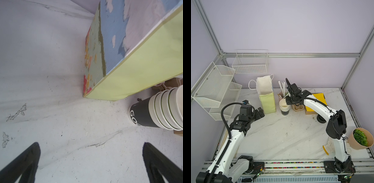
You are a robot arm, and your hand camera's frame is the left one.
how much sideways and how much vertical for the gripper to target the bag at <155, 55>
Answer in cm.
Answer:
7.9cm to the right, 6.6cm up
Give me the range from the camera to the bag at <155, 55>. Answer in cm.
Answer:
12.7cm
